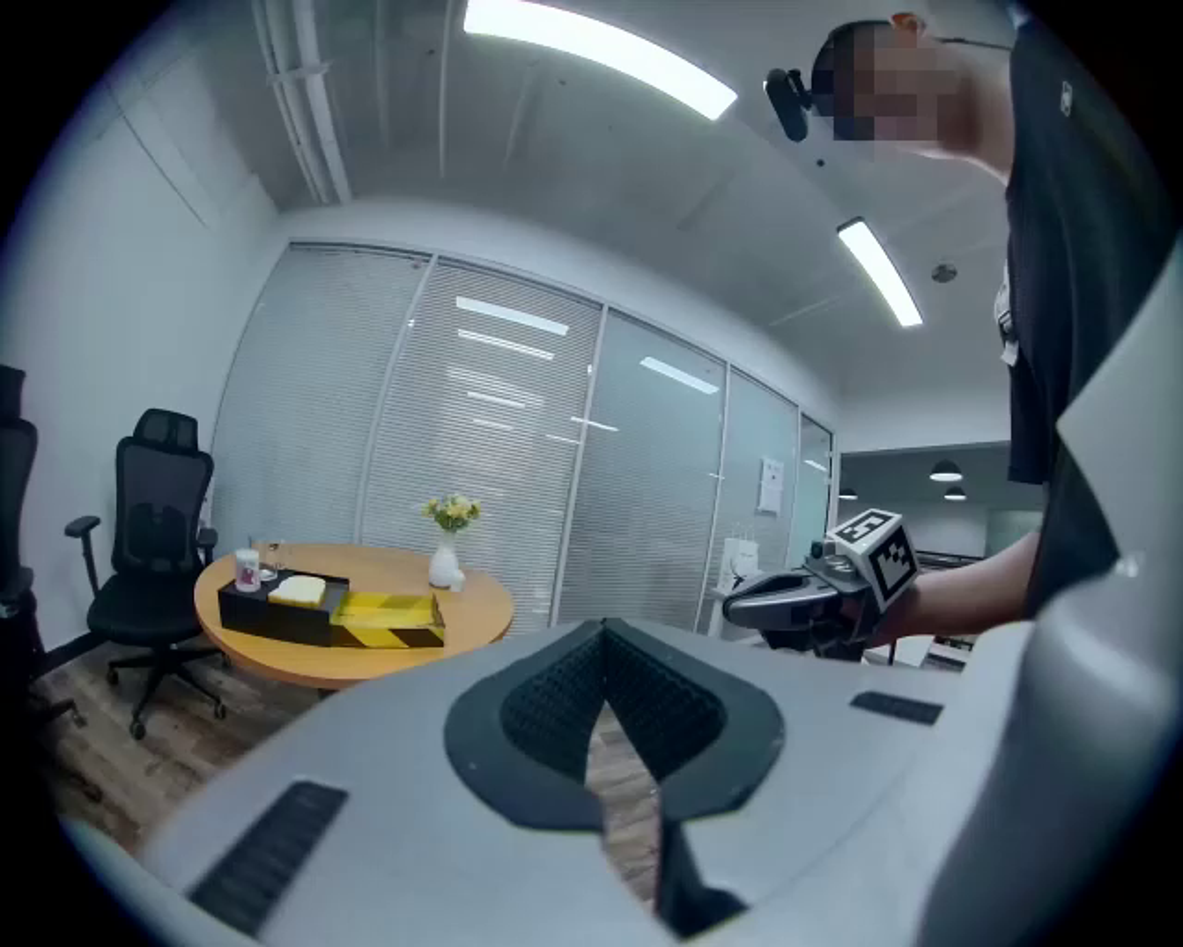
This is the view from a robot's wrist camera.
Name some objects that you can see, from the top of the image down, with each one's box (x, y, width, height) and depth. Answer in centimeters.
yellow flower bouquet: [423, 494, 58, 39], 91.4 cm
white flower vase: [429, 531, 35, 57], 85.6 cm
yellow black box: [329, 592, 116, 57], 50.5 cm

